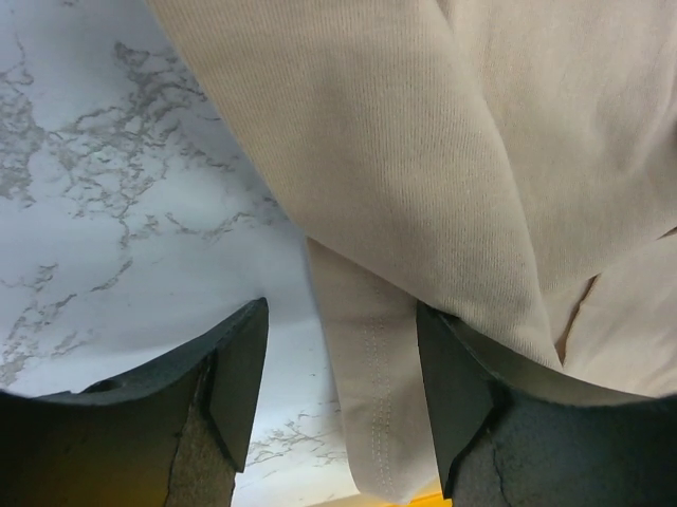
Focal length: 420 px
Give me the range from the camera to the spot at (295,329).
16.2 cm
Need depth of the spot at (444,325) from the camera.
11.5 cm
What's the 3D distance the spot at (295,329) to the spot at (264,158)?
7.5 cm
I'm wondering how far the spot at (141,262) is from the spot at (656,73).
17.7 cm
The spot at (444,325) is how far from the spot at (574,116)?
8.4 cm
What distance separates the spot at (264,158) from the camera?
11.0 cm
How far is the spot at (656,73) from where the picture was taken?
13.3 cm
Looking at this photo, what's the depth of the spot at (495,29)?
11.4 cm
